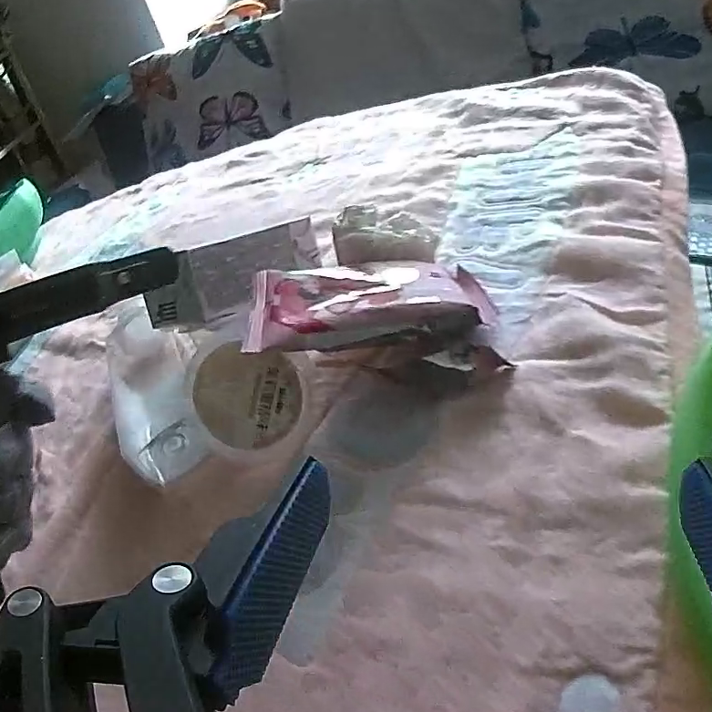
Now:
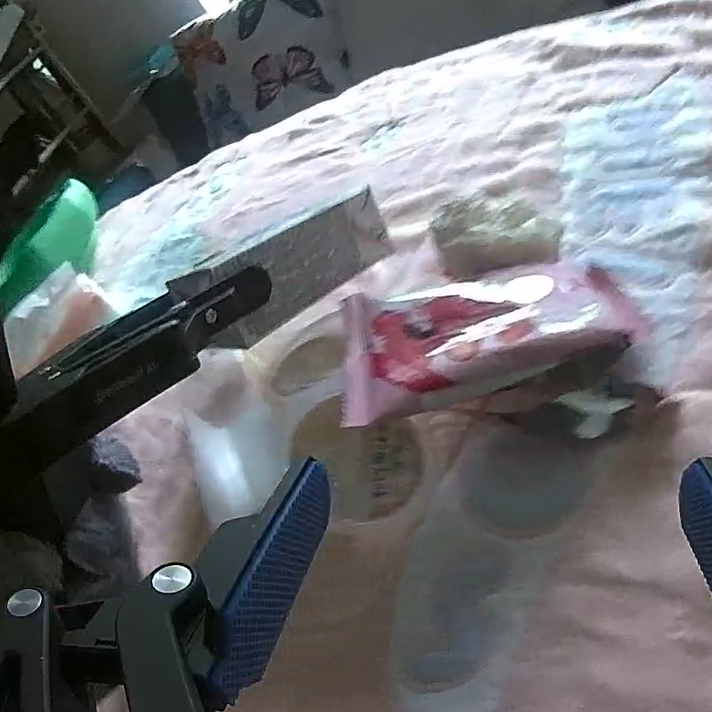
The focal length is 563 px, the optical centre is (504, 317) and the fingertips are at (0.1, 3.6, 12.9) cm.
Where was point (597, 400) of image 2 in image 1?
[446, 362]
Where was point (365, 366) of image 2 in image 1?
[263, 314]
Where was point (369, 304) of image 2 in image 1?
[273, 276]
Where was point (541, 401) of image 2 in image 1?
[403, 361]
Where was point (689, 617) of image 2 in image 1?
[508, 528]
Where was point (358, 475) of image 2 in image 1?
[247, 410]
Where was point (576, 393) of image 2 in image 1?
[431, 356]
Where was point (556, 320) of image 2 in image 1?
[418, 295]
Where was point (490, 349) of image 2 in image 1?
[362, 308]
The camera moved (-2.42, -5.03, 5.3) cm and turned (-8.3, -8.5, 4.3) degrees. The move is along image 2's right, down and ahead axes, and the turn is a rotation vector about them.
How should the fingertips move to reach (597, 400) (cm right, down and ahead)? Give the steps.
In image 1: (446, 362)
Lens distortion: small
With the camera's turn undone = (446, 362) rotated by (8.3, 8.5, -4.3) degrees = (530, 281)
Shift in y = 281 - 400 = -119 px
Pixels from centre = 281 - 317 = -36 px
Depth = (focal length × move down - pixels from centre × move ahead) / shift = (563 × (-5.03) - (-36) × 5.3) / (-119) = (-2831.89 - (-190.8)) / (-119) = -2641.09 / (-119) = 22.2 cm
Right of the camera = (x - centre x) × depth / focal length = (597 - 504) × 22.2 / 563 = 3.7 cm
Down from the camera = (y - centre y) × depth / focal length = (400 - 317) × 22.2 / 563 = 3.3 cm
Offset = (right, down, depth) - fingertips = (3.7, 3.3, 22.2) - (0.1, 3.6, 12.9) = (3.6, -0.3, 9.3) cm
Between the fingers? no
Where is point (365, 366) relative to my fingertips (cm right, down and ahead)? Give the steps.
In image 1: (263, 314)
Lens distortion: large, but it has little effect on this depth
With the camera's turn undone = (263, 314) rotated by (8.3, 8.5, -4.3) degrees = (352, 248)
Shift in y = 248 - 366 = -118 px
Pixels from centre = 248 - 317 = -69 px
Depth = (focal length × move down - pixels from centre × move ahead) / shift = (563 × (-5.03) - (-69) × 5.3) / (-118) = (-2831.89 - (-365.7)) / (-118) = -2466.19 / (-118) = 20.9 cm
Right of the camera ≈ -5.3 cm
Down from the camera ≈ 1.8 cm
Offset = (right, down, depth) - fingertips = (-5.3, 1.8, 20.9) - (0.1, 3.6, 12.9) = (-5.4, -1.8, 8.0) cm
Between the fingers? no
